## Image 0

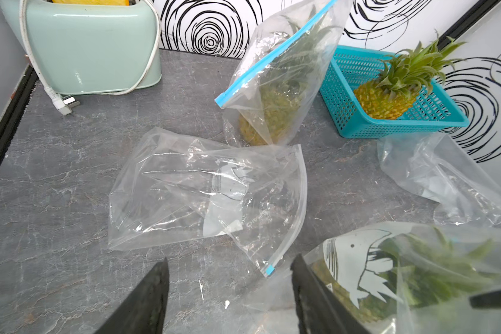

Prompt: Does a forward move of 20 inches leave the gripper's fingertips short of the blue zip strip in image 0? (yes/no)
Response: No.

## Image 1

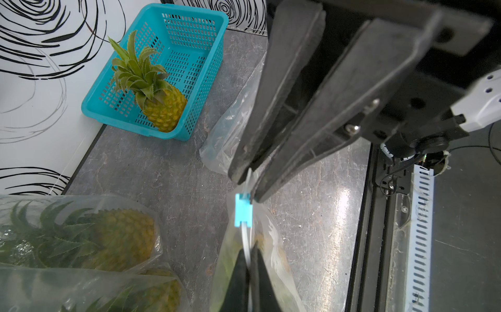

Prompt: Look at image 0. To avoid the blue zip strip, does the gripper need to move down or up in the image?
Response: Down.

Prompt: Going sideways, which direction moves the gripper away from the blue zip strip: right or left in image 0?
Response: Left.

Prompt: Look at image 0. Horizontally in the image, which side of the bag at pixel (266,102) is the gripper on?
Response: Left.

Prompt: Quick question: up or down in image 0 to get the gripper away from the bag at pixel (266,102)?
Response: Down.

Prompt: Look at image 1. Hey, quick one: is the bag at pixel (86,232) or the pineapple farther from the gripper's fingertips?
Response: The pineapple.

